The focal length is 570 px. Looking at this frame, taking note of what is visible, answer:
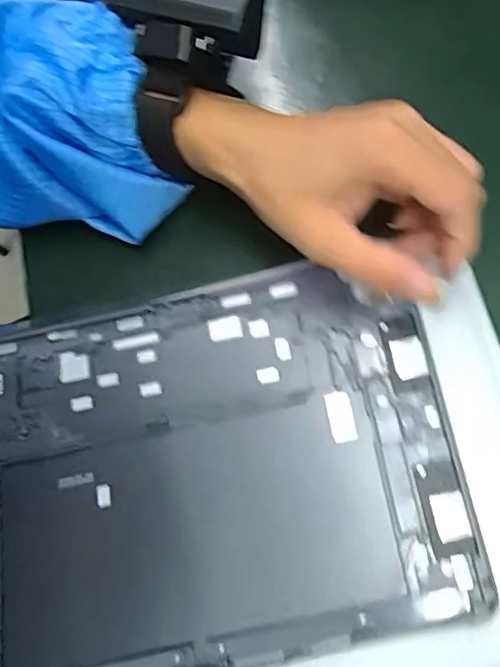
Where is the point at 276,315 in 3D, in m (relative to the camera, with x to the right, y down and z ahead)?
(0.015, -0.010, 0.292)

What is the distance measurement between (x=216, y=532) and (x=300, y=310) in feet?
0.364

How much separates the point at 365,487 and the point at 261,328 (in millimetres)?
91

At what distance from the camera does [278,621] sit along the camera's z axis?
0.850ft

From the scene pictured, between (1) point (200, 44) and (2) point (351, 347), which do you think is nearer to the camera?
(1) point (200, 44)

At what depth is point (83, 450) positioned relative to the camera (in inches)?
11.52

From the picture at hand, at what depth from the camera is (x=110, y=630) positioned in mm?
270

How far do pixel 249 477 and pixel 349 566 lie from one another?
5.9cm

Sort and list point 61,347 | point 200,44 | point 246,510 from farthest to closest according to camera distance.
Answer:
point 61,347 → point 246,510 → point 200,44

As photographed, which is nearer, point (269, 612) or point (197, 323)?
point (269, 612)

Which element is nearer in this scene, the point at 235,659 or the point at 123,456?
the point at 235,659

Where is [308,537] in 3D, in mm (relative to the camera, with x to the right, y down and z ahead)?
(29, 91, 269)

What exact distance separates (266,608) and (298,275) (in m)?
0.153

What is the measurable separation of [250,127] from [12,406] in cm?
18.1

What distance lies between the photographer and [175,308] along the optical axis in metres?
0.300

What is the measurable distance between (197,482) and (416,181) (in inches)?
6.71

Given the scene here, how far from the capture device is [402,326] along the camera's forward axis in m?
0.274

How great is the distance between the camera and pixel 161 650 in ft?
0.863

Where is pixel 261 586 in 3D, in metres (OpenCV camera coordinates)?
(0.007, 0.110, 0.266)

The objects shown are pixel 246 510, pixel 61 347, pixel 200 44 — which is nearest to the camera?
pixel 200 44

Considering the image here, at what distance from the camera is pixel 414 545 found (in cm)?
25.6

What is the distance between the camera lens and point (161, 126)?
27.2 centimetres

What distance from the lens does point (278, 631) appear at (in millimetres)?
257
